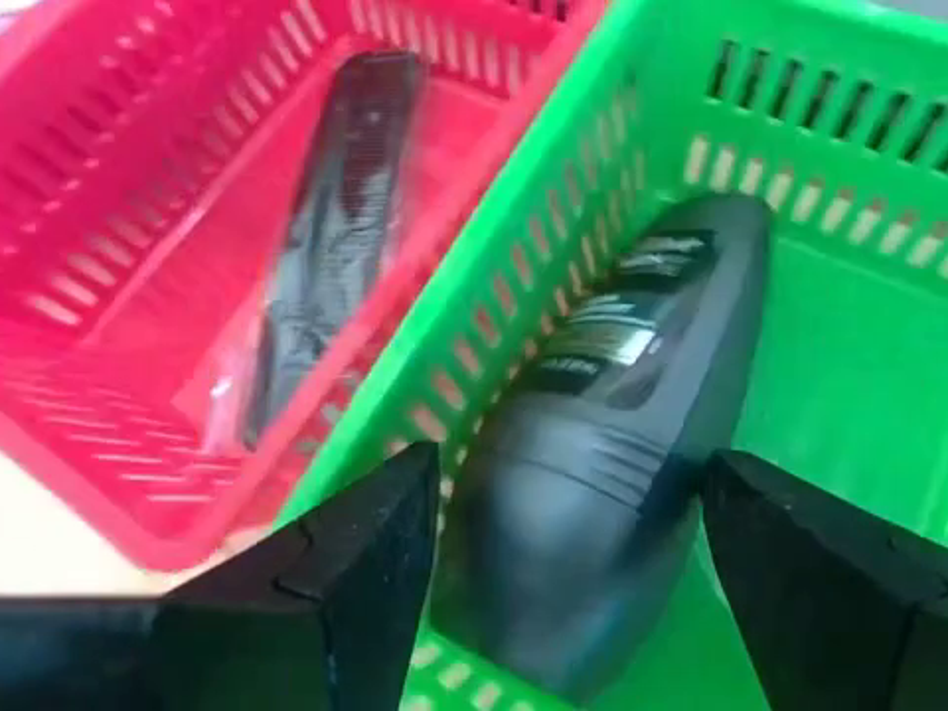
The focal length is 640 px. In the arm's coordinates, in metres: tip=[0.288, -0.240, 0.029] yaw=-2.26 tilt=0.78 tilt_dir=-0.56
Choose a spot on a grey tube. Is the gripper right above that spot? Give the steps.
Grey tube: at (609, 445)
Going straight down, the gripper lands at: (571, 465)
Error right in the picture ≈ 0.006 m
Error up in the picture ≈ 0.001 m
Picture right, in the arm's axes = (cos(yaw), sin(yaw)) = (cos(-2.26), sin(-2.26)) = (-0.636, -0.772)
Picture up, in the arm's axes = (-sin(yaw), cos(yaw)) = (0.772, -0.636)
Move = error right × picture right + error up × picture up = 0.006 × (-0.636, -0.772) + 0.001 × (0.772, -0.636) = (-0.003, -0.005) m
New position = tip + move = (0.288, -0.240) + (-0.003, -0.005) = (0.285, -0.245) m
Length of the move = √((-0.003)² + (-0.005)²) = 0.006 m
Lined up (within 0.02 m)? 0.006 < 0.02, so yes
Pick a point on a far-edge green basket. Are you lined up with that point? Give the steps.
Far-edge green basket: at (905, 277)
Going straight down, the gripper lands at: (571, 465)
Error right in the picture ≈ 0.079 m
Error up in the picture ≈ 0.051 m
Picture right, in the arm's axes = (cos(yaw), sin(yaw)) = (cos(-2.26), sin(-2.26)) = (-0.636, -0.772)
Picture up, in the arm's axes = (-sin(yaw), cos(yaw)) = (0.772, -0.636)
Move = error right × picture right + error up × picture up = 0.079 × (-0.636, -0.772) + 0.051 × (0.772, -0.636) = (-0.011, -0.093) m
New position = tip + move = (0.288, -0.240) + (-0.011, -0.093) = (0.277, -0.333) m
Length of the move = √((-0.011)² + (-0.093)²) = 0.094 m
Lined up (within 0.02 m)? 0.094 ≥ 0.02, so no
